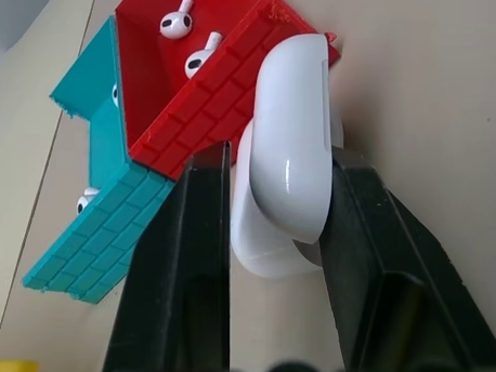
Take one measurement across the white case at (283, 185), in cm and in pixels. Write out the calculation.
Actual size ≈ 5.4 cm
Opposite edges: (272, 278), (301, 35)
Size in pixels = √((301 - 272)² + (278 - 35)²) = 245 px
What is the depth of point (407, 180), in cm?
9.2
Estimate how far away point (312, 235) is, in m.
0.077
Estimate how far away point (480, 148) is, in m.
0.088
